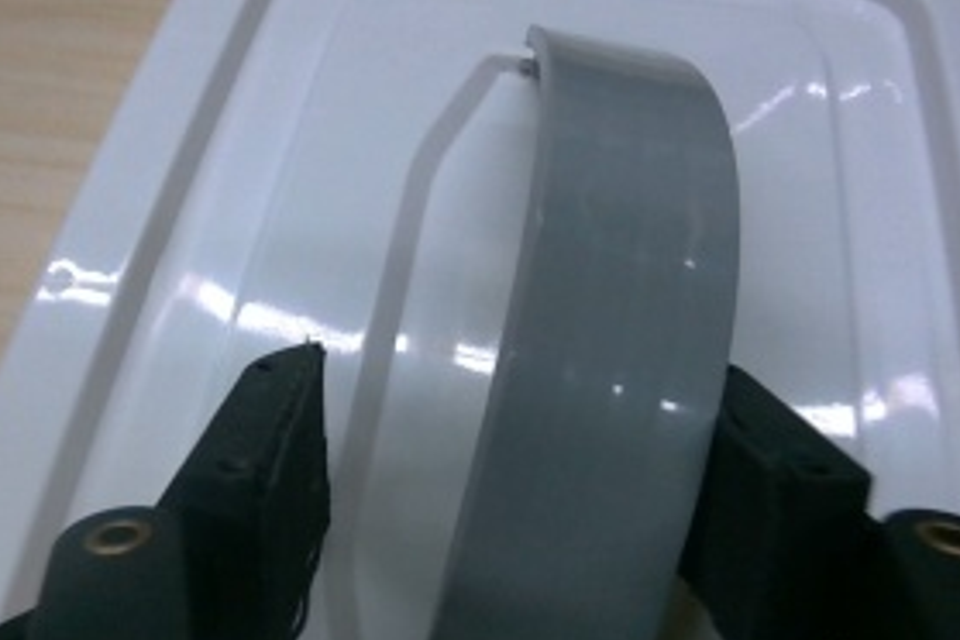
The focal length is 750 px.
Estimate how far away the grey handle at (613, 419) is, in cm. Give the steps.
Actual span: about 2.2 cm
Opposite edges: (488, 398), (709, 435)
Span in pixels = sqrt((709 - 488)^2 + (435 - 398)^2) = 224 px
Distance = focal length * actual span / span in pixels = 750 * 2.2 / 224 = 7.4 cm
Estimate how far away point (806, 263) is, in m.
0.134
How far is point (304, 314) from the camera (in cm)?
13.5
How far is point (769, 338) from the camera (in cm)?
12.8
